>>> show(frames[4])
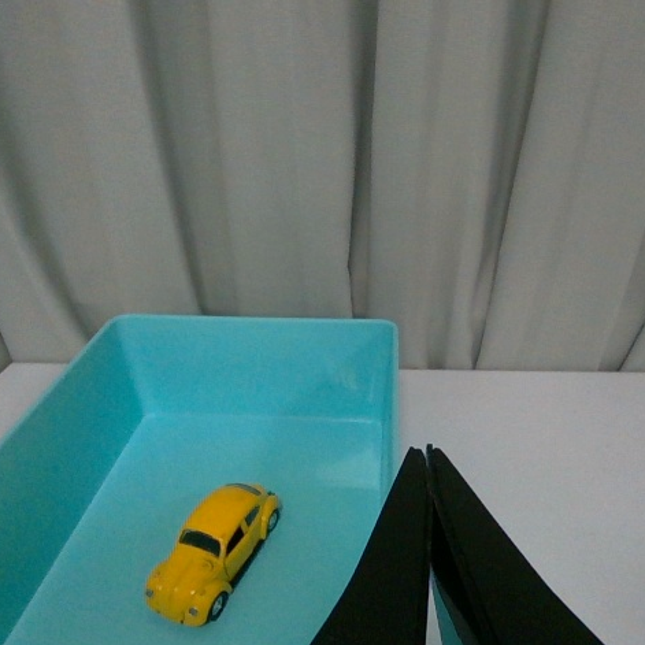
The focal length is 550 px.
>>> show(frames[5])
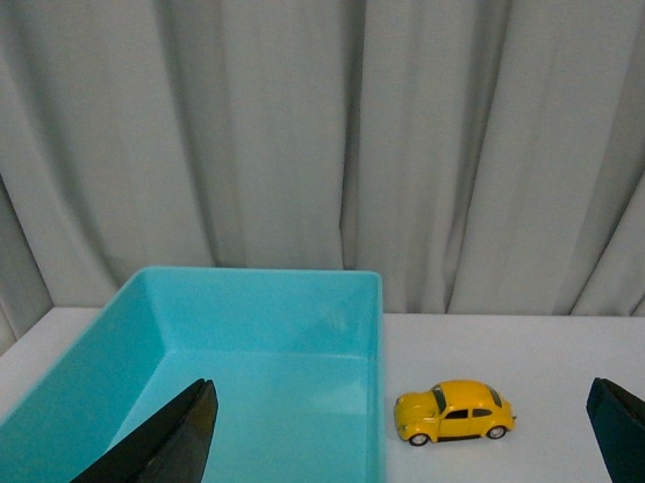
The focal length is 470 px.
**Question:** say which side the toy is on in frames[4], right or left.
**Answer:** Left

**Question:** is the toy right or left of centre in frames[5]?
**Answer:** Right

